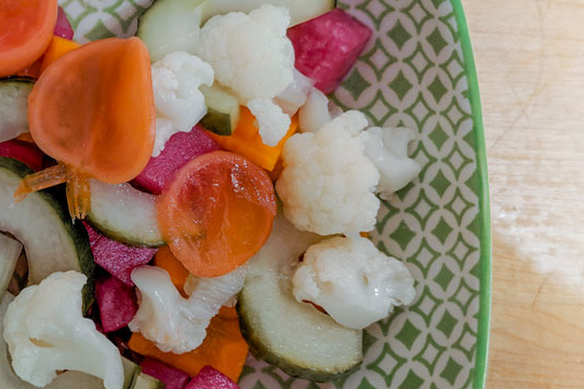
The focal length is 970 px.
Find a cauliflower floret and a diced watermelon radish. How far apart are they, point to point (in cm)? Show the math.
Cauliflower floret: at (253, 62), depth: about 21.5 cm
Diced watermelon radish: at (328, 47), depth: about 22.7 cm
Offset in the image plane: about 1.8 cm
Depth offset = 22.7 - 21.5 = 1.2 cm
Total distance = sqrt(offset in the image plane^2 + depth offset^2) = sqrt(1.8^2 + 1.2^2) = 2.2 cm
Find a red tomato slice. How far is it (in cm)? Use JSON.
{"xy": [216, 213], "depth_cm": 22.0}
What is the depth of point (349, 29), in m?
0.226
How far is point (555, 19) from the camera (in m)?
0.245
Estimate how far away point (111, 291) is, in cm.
22.4
